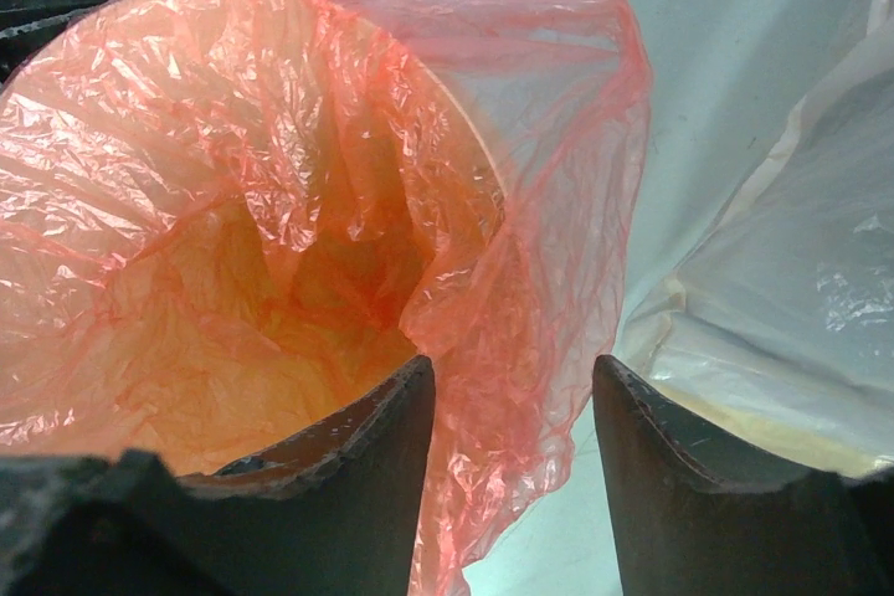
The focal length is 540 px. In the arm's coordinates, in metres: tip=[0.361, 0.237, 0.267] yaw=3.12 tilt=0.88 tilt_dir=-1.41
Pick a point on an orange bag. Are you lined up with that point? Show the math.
Orange bag: pixel (309, 193)
Where the gripper would land if lowered vertically: (512, 355)
Offset right in the picture ≈ -0.092 m
Offset up in the picture ≈ 0.057 m
Picture right, in the arm's axes = (cos(yaw), sin(yaw)) = (cos(3.12), sin(3.12)) = (-1.000, 0.022)
Picture up, in the arm's axes = (-sin(yaw), cos(yaw)) = (-0.022, -1.000)
Move = offset right * picture right + offset up * picture up = -0.092 * (-1.000, 0.022) + 0.057 * (-0.022, -1.000) = (0.091, -0.059) m
Goal = tip + move = (0.361, 0.237) + (0.091, -0.059) = (0.452, 0.178) m
Distance to move = sqrt(0.091^2 + (-0.059)^2) = 0.108 m
Lined up (within 0.02 m)? 0.108 >= 0.02, so no
